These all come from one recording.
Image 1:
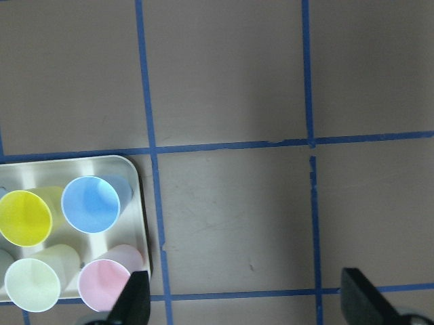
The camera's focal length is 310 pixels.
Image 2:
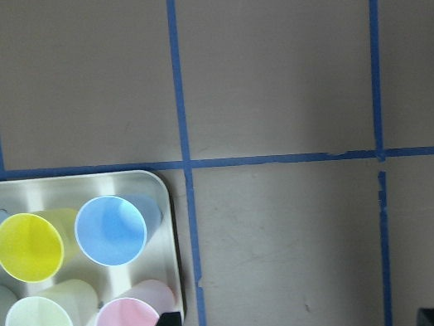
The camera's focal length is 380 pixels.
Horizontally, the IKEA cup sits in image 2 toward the left.
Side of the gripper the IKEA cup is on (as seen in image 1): left
